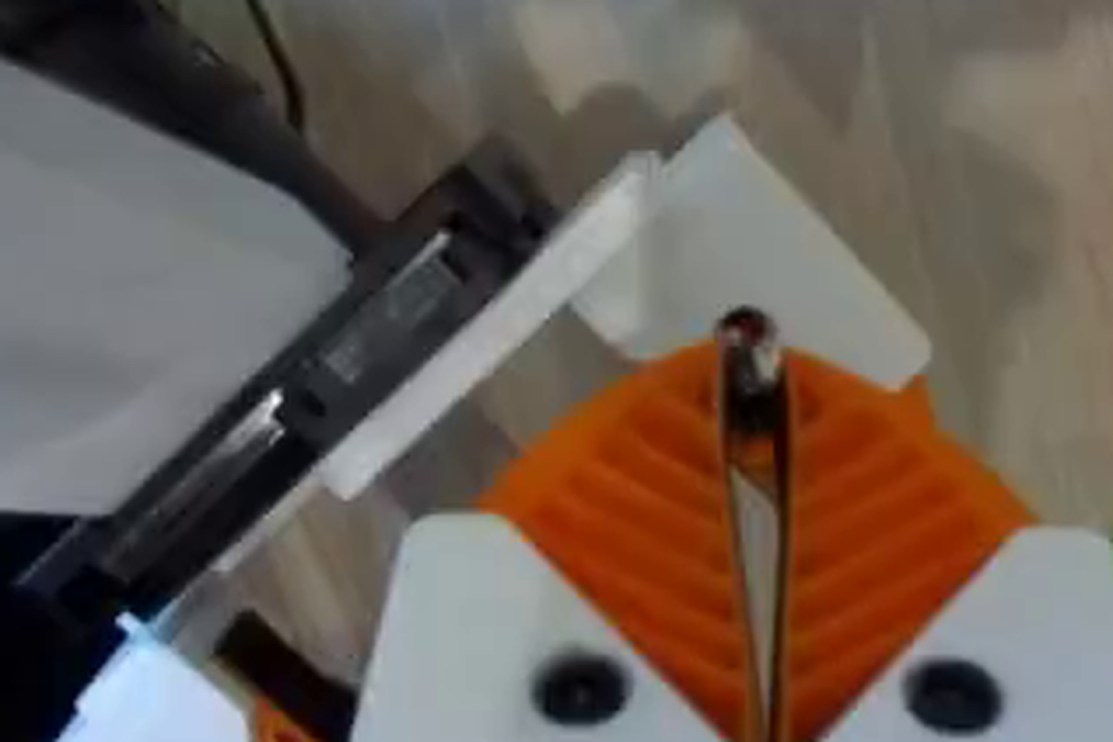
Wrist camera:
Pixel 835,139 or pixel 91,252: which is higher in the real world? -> pixel 91,252
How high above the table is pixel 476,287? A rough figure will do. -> 8 inches
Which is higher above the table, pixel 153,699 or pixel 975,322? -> pixel 153,699
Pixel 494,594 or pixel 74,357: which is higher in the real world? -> pixel 494,594
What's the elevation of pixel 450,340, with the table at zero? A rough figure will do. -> 8 inches
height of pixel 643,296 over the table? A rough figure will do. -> 7 inches
